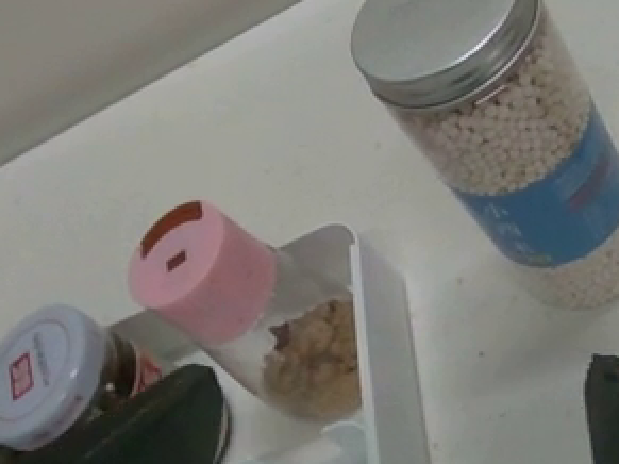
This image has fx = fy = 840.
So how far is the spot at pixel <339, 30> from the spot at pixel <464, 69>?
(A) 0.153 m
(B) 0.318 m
(B)
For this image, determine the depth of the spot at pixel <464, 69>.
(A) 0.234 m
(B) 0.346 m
(A)
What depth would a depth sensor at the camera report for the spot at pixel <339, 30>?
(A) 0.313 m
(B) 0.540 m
(B)
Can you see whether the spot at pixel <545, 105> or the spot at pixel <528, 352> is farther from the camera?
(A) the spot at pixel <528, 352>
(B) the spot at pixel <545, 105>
(A)
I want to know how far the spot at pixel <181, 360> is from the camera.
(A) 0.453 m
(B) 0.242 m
(A)
